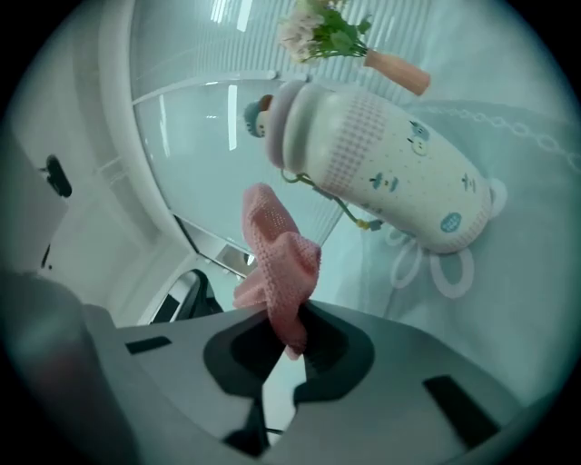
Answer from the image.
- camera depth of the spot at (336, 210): 58 centimeters
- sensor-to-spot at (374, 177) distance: 6 centimeters
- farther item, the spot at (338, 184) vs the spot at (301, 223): The spot at (301, 223)
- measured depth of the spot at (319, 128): 6 centimeters
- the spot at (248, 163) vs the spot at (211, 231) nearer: The spot at (248, 163)
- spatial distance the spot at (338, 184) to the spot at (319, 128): 3 centimeters
